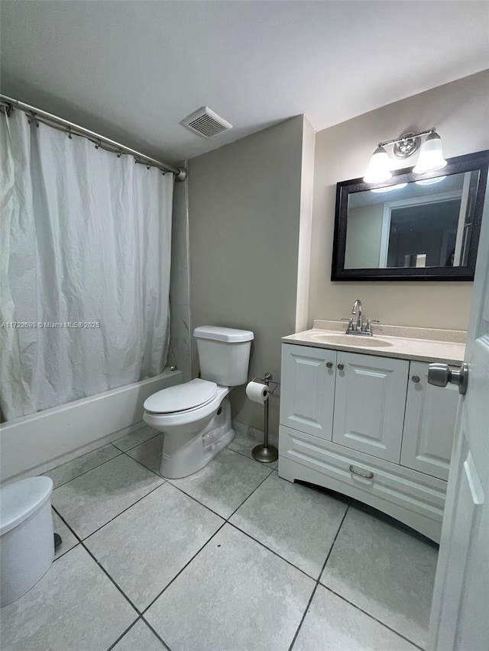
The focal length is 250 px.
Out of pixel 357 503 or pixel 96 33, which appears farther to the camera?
pixel 357 503

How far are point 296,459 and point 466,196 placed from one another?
1.60 m

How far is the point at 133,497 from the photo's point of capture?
1.32m

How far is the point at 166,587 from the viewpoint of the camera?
3.03 feet

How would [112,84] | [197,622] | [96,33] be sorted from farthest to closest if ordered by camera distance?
1. [112,84]
2. [96,33]
3. [197,622]

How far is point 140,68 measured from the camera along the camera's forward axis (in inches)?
45.8

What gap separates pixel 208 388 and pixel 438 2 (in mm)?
1937

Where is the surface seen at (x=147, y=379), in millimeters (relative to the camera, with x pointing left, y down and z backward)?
(800, 449, -2068)

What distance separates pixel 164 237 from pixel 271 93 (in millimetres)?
1200

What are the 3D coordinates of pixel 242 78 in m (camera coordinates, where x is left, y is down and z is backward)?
(0.01, -1.19, -1.21)

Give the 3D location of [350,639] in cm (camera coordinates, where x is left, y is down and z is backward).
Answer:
(-34, 100, -80)

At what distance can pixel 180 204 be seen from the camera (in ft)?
6.91

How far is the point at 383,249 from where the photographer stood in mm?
1431

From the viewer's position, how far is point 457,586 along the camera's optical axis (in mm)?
485

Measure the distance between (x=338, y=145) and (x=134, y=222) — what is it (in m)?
1.46

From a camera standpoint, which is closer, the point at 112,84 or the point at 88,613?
the point at 88,613

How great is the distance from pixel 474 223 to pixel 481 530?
4.48ft

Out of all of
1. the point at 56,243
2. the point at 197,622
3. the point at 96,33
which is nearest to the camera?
the point at 197,622

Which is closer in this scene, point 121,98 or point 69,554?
point 69,554

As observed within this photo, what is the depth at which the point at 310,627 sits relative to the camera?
823mm

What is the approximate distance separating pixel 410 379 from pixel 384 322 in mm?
510

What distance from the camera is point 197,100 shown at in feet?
4.44

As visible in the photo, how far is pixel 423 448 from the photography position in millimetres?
1038
